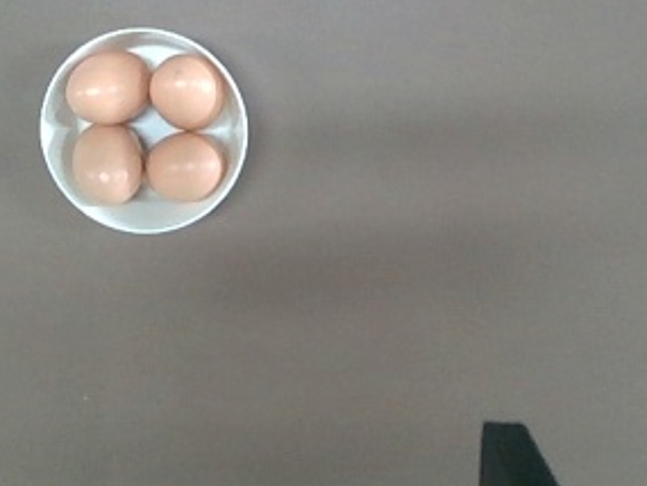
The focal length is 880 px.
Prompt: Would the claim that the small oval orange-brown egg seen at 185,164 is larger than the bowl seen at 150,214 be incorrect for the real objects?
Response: yes

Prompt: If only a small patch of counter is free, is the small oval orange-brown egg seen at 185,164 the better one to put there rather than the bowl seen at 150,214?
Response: yes

